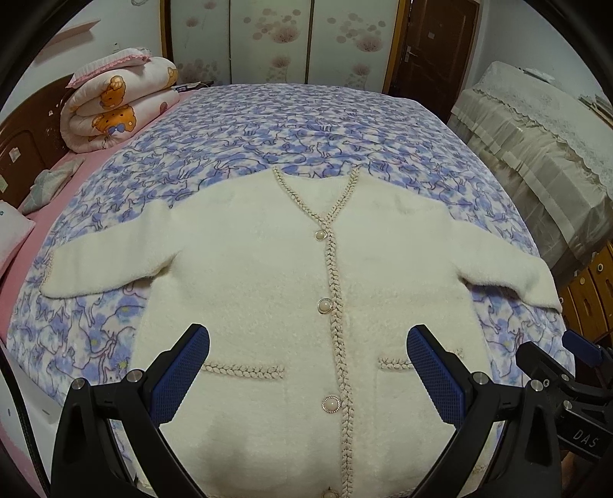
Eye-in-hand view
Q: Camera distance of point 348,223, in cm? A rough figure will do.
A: around 43 cm
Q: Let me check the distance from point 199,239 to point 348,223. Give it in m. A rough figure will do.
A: around 0.27 m
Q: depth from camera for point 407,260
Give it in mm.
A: around 383 mm
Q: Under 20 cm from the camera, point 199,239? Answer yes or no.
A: no
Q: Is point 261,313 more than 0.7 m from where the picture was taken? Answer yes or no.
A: no
